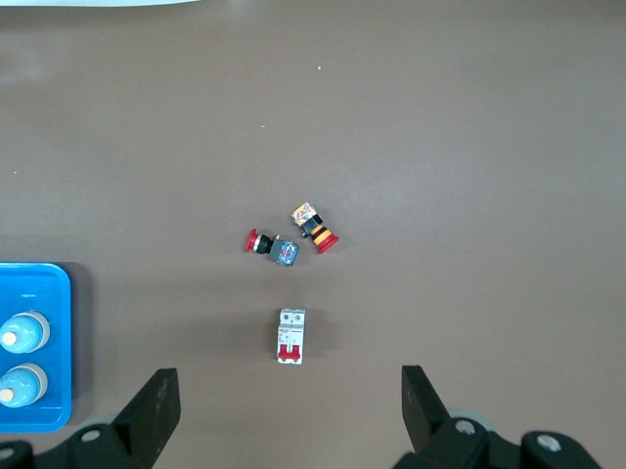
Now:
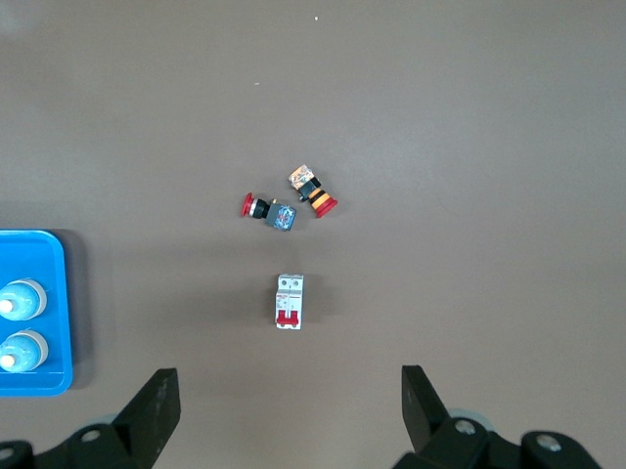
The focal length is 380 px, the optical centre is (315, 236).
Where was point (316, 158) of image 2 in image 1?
[318, 196]
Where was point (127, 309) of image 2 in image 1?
[129, 342]
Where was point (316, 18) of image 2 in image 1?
[319, 67]
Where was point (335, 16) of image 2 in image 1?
[337, 66]
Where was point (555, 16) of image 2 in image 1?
[539, 68]
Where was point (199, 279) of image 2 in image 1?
[202, 313]
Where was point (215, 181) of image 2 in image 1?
[221, 217]
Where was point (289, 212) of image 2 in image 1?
[291, 248]
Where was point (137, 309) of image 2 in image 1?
[139, 342]
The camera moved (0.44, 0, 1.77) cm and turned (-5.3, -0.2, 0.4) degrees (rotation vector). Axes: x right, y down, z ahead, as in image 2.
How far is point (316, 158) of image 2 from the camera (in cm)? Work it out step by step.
Same point in image 1: (318, 196)
Lens distortion: small
Without the rotation = (318, 196) rotated by (5.3, 0.2, -0.4) degrees = (319, 160)
Parallax in x = 319 - 316 = 3 px, too small to triangulate
Depth by eye: about 57.2 cm
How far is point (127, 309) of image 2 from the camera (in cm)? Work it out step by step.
Same point in image 1: (129, 342)
Lens distortion: small
Without the rotation = (129, 342) rotated by (5.3, 0.2, -0.4) degrees = (135, 306)
Parallax in x = 135 - 127 = 8 px, too small to triangulate
Depth by eye: about 60.2 cm
